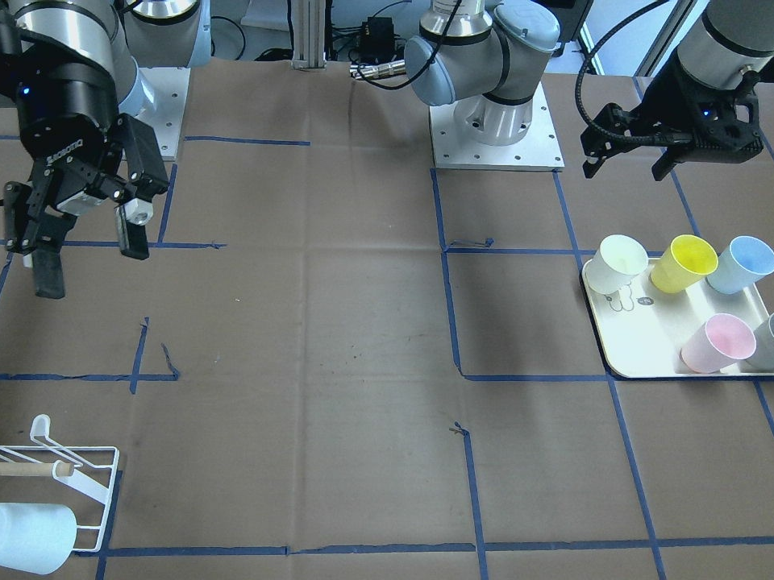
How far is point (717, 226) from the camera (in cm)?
103.9
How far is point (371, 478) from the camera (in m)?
0.786
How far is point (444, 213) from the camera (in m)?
1.026
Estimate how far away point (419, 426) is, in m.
0.828
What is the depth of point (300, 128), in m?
1.105
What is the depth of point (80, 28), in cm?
44.6
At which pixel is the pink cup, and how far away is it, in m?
(725, 340), 0.873 m
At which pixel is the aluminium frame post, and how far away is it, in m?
(308, 16), 1.090 m
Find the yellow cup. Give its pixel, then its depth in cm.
(687, 260), 93.7 cm
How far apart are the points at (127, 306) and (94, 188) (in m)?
0.516
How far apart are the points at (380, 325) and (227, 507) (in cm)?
35.4
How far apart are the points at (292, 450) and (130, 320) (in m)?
0.334
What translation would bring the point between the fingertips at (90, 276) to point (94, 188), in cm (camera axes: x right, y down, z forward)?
0.2, -6.6, 0.2
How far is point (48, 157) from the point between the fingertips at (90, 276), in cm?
10.7
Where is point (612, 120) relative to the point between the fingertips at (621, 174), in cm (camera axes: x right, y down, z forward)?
-5.8, -3.6, -10.0
